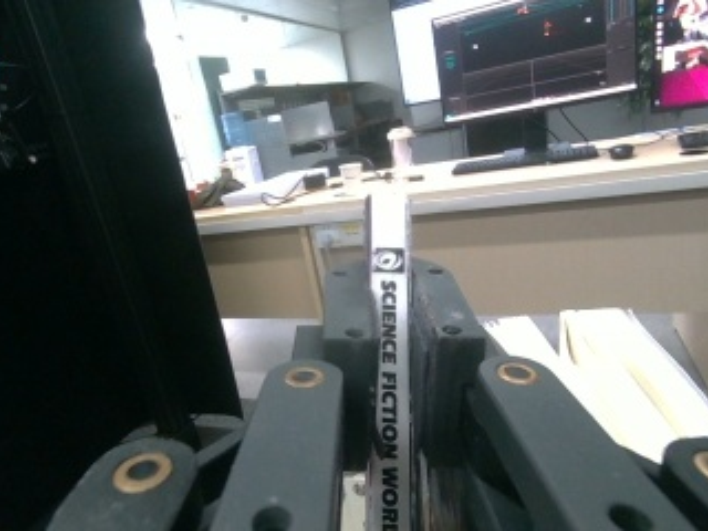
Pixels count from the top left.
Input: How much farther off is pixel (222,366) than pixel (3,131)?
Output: I'd say 0.35 m.
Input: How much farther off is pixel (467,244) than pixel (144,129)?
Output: I'd say 0.20 m.
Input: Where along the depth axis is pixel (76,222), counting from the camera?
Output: Depth: 1.30 m.
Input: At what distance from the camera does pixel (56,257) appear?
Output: It's roughly 1.25 m from the lens.
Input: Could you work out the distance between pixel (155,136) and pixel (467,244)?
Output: Somewhere around 0.92 m.
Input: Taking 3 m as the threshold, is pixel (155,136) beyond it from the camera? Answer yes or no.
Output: no
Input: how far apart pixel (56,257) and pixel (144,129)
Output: Around 0.42 m, point to point.
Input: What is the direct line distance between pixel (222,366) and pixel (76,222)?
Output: About 0.58 m, straight-line.
